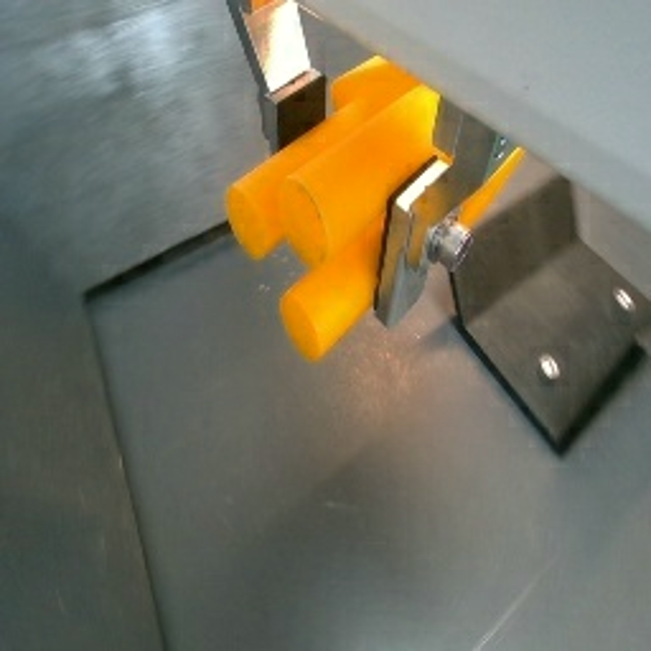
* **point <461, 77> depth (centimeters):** 7
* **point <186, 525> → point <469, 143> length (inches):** 7
